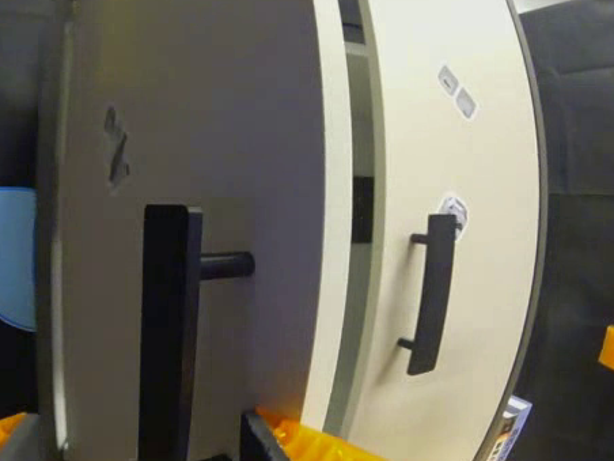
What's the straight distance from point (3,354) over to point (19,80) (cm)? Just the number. 66.5
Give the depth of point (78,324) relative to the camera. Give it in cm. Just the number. 31.6
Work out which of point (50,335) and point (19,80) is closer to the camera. point (50,335)
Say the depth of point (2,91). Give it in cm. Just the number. 67.3
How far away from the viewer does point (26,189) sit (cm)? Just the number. 71.6
